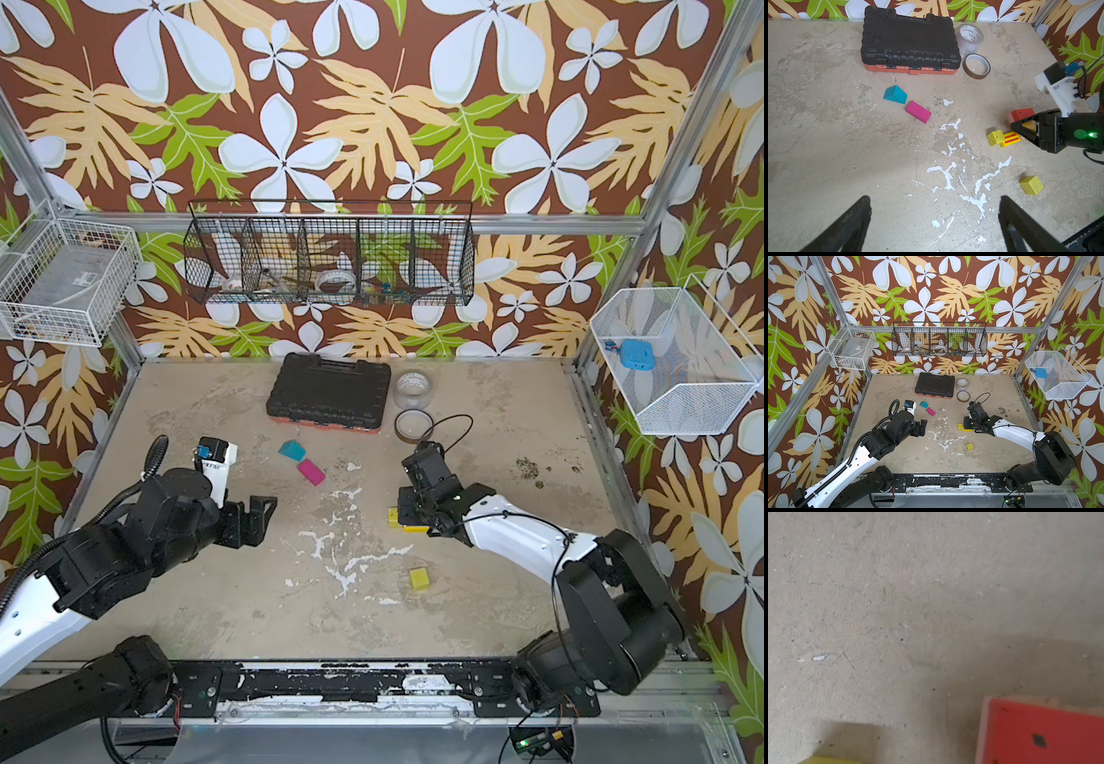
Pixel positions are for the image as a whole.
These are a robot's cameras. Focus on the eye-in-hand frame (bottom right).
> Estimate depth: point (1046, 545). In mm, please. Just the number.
159
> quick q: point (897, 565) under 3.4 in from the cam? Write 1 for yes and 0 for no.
0
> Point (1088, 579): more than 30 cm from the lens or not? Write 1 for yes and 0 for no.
0
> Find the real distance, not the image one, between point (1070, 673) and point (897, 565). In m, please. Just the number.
0.093
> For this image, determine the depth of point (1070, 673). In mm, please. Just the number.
151
